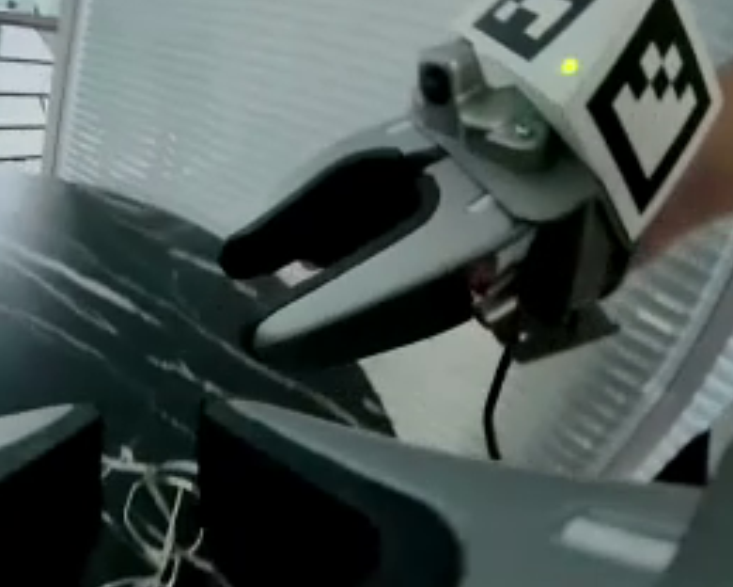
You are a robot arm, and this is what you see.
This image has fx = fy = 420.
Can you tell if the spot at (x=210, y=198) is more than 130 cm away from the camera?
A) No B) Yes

A) No

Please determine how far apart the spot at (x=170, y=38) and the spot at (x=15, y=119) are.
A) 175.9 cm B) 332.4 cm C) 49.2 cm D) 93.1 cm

A) 175.9 cm

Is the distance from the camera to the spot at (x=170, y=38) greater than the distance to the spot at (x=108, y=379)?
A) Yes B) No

A) Yes

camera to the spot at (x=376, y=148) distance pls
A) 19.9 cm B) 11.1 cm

A) 19.9 cm

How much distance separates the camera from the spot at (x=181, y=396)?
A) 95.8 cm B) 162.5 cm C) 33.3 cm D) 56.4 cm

C) 33.3 cm

